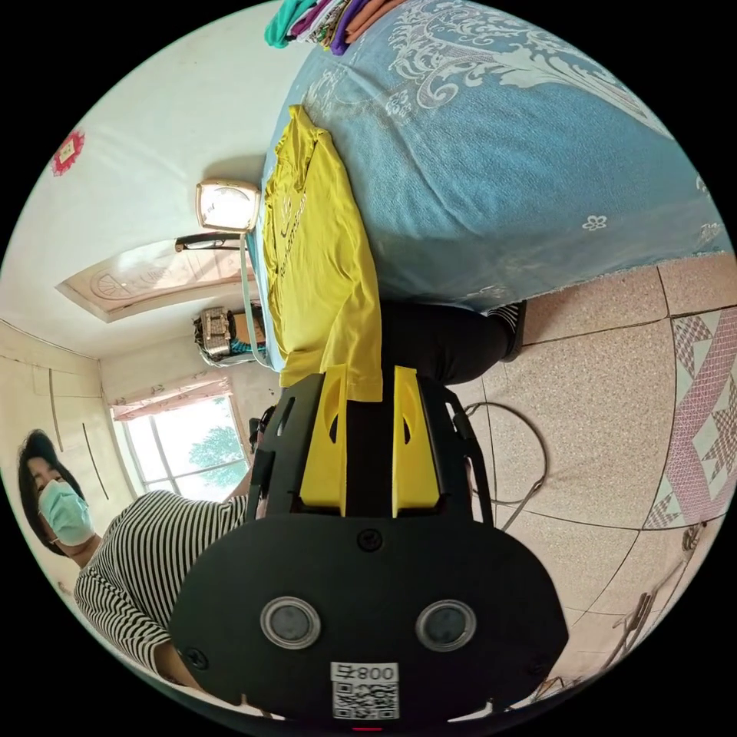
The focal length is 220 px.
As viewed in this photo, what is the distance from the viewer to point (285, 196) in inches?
18.91

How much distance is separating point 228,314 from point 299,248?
2.46 meters

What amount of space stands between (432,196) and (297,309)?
0.44 m

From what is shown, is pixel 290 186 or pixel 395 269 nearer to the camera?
pixel 395 269

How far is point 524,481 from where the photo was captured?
61.2 centimetres

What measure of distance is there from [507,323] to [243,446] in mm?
3629

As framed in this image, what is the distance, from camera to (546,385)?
52.4 centimetres

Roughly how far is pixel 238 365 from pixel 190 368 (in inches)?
29.48

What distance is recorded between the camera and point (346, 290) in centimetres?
28.3

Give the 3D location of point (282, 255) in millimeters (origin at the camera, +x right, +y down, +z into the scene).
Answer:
(-267, -370, 589)

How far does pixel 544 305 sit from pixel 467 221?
55.4 cm

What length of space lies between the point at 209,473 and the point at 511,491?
12.938ft

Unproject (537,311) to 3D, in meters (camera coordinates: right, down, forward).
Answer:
(0.500, -0.182, 0.505)

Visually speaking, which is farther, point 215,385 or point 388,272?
point 215,385

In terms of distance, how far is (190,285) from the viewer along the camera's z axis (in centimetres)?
165.3

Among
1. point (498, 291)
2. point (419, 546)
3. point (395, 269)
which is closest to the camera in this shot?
point (419, 546)

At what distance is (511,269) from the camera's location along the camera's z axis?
0.20 m

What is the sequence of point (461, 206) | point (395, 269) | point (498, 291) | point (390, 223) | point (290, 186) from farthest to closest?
point (290, 186) → point (498, 291) → point (395, 269) → point (390, 223) → point (461, 206)

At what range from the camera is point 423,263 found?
0.679 feet

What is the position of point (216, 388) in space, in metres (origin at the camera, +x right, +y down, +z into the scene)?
(-2.224, 0.231, 2.716)

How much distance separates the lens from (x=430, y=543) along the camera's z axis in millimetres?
43

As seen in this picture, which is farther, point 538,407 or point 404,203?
point 538,407

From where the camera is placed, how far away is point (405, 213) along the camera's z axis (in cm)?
16.1
